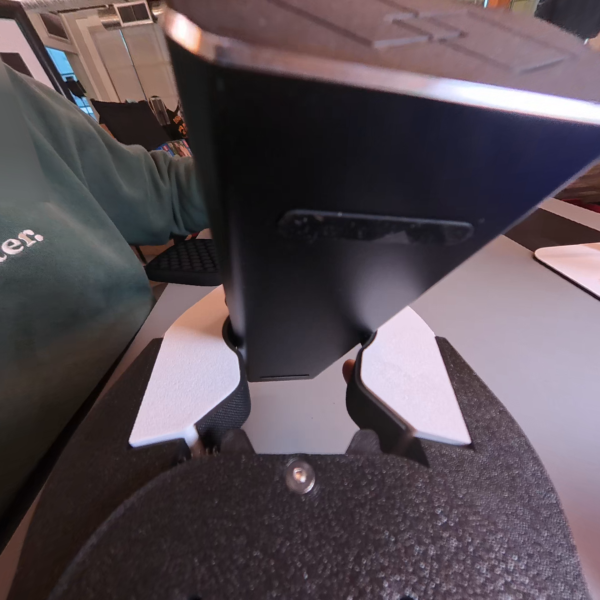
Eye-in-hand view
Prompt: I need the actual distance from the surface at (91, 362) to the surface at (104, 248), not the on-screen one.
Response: 5.1 inches

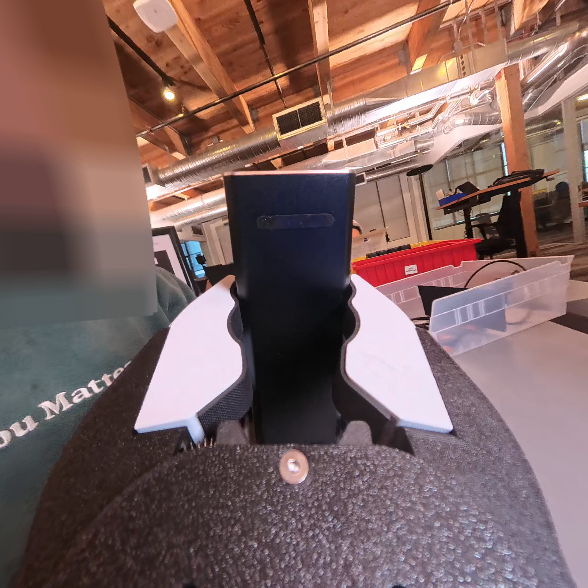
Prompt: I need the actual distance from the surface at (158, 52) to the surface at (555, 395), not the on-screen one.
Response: 156.5 inches

